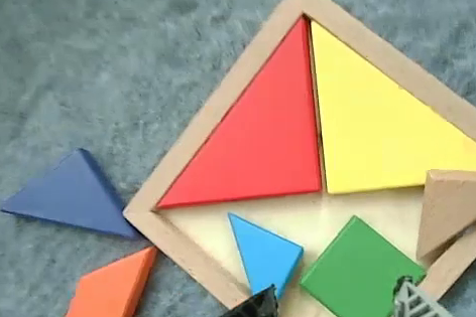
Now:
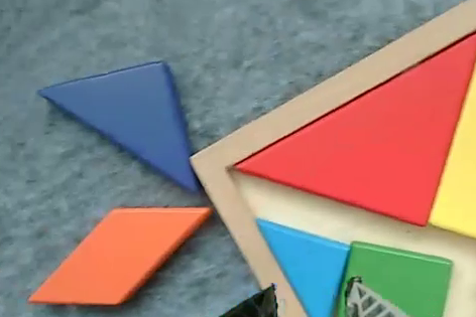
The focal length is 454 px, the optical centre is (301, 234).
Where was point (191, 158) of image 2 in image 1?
[123, 212]
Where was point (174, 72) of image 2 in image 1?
[92, 152]
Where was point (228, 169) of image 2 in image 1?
[153, 210]
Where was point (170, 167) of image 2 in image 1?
[111, 226]
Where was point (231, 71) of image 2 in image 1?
[133, 133]
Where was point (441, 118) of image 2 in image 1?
[299, 99]
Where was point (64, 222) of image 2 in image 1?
[54, 303]
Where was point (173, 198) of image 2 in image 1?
[125, 250]
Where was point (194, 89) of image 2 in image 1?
[110, 159]
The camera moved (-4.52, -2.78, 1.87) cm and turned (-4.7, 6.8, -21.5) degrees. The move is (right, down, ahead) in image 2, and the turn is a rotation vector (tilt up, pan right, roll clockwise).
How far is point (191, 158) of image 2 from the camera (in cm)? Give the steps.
In image 1: (123, 212)
Lens distortion: small
Without the rotation = (123, 212) rotated by (4.7, -6.8, 21.5) degrees = (85, 94)
Disparity in x = 85 - 191 = -106 px
Pixels from centre = 85 - 301 = -216 px
Depth = (focal length * move right - pixels from centre * move ahead) / disparity = (454 * (-4.52) - (-216) * 1.87) / (-106) = (-2052.08 - (-403.92)) / (-106) = -1648.16 / (-106) = 15.5 cm
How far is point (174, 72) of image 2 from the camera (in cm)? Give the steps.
In image 1: (92, 152)
Lens distortion: small
Without the rotation = (92, 152) rotated by (4.7, -6.8, 21.5) degrees = (74, 19)
Disparity in x = 74 - 174 = -100 px
Pixels from centre = 74 - 301 = -227 px
Depth = (focal length * move right - pixels from centre * move ahead) / disparity = (454 * (-4.52) - (-227) * 1.87) / (-100) = (-2052.08 - (-424.49)) / (-100) = -1627.59 / (-100) = 16.3 cm
